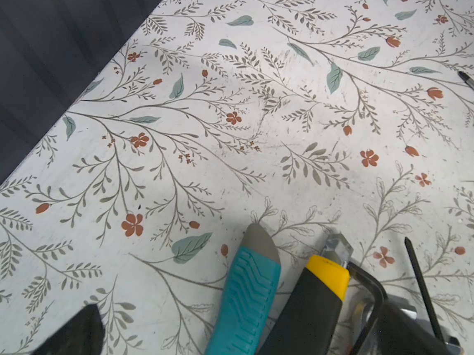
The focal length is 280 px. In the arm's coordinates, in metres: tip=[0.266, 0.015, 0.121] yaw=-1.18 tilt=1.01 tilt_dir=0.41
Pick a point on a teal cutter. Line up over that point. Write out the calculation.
Teal cutter: at (244, 311)
Going straight down, the gripper lands at: (240, 329)
Gap right in the image ≈ 0.003 m
Gap up in the image ≈ 0.011 m
Image right, in the arm's axes = (cos(yaw), sin(yaw)) = (cos(-1.18), sin(-1.18)) = (0.381, -0.925)
Image up, in the arm's axes = (-sin(yaw), cos(yaw)) = (0.925, 0.381)
Move = gap right · image right + gap up · image up = 0.003 · (0.381, -0.925) + 0.011 · (0.925, 0.381) = (0.011, 0.001) m
Target = tip + move = (0.266, 0.015) + (0.011, 0.001) = (0.277, 0.016) m
Distance to move = √(0.011² + 0.001²) = 0.011 m
Lined up already (within 0.02 m)? 0.011 < 0.02, so yes
